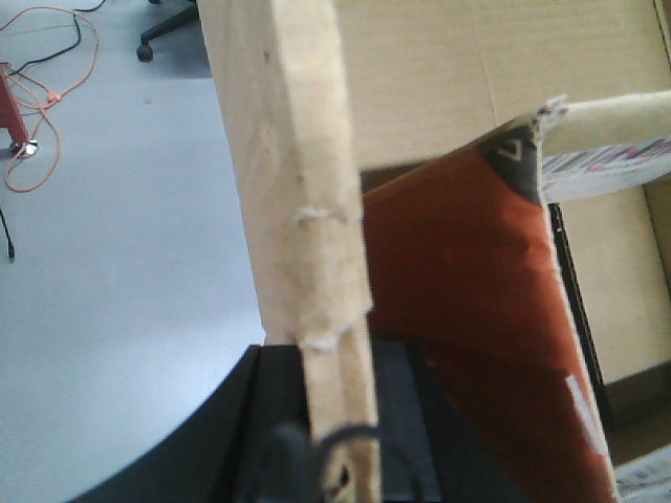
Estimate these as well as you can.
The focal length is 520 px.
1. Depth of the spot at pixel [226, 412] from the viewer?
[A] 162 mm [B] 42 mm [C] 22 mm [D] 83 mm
[D]
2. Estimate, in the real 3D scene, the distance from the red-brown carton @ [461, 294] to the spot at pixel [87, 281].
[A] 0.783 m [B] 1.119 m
[B]
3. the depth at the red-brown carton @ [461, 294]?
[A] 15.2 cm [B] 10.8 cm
[A]
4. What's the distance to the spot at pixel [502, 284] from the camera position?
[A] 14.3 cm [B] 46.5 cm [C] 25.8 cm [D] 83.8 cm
[A]
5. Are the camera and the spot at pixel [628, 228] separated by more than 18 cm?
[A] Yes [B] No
[A]
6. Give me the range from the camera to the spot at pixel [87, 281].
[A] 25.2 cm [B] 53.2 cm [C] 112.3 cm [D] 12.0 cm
[C]
